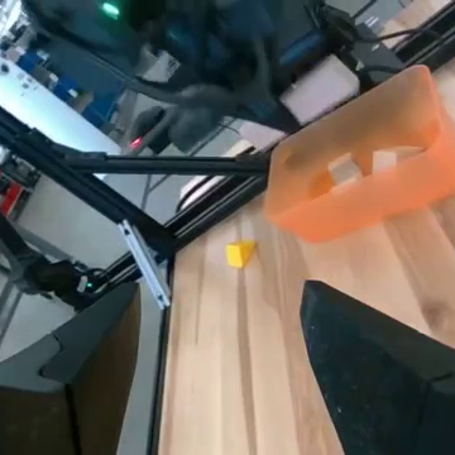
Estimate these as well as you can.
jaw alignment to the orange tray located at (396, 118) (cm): right 22.2, up 1.7
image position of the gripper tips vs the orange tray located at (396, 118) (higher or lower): lower
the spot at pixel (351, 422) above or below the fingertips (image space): below
